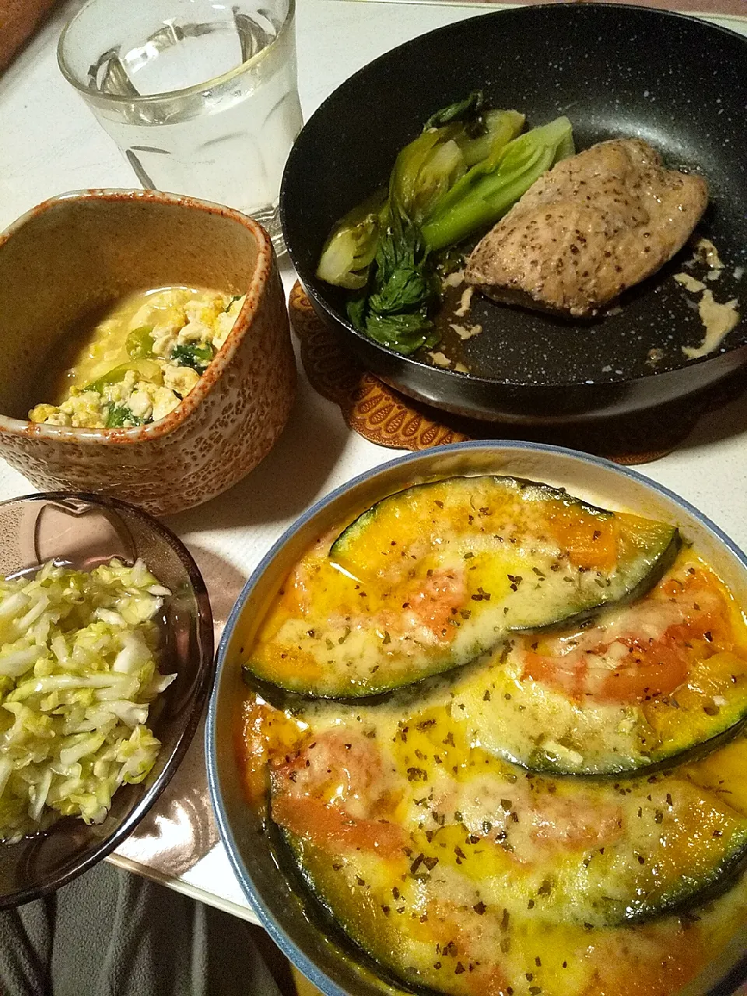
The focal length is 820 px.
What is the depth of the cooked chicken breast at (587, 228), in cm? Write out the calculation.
Endpoints: (498, 301), (652, 147)
True size: about 9.1 cm
Size in pixels = sqrt((652 - 498)^2 + (301 - 147)^2) = 218 px
Depth = focal length * true size / size in pixels = 820 * 9.1 / 218 = 34.2 cm
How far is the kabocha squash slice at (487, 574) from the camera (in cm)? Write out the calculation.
Endpoints: (256, 677), (659, 522)
True size: about 13.6 cm
Size in pixels = sqrt((659 - 256)^2 + (677 - 522)^2) = 432 px
Depth = focal length * true size / size in pixels = 820 * 13.6 / 432 = 25.8 cm
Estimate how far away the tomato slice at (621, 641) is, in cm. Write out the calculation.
Endpoints: (525, 675), (724, 587)
True size: about 6.5 cm
Size in pixels = sqrt((724 - 525)^2 + (675 - 587)^2) = 218 px
Depth = focal length * true size / size in pixels = 820 * 6.5 / 218 = 24.4 cm
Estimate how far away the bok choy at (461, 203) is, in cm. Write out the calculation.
Endpoints: (514, 109), (356, 329)
True size: about 12.1 cm
Size in pixels = sqrt((514 - 356)^2 + (329 - 109)^2) = 271 px
Depth = focal length * true size / size in pixels = 820 * 12.1 / 271 = 36.6 cm
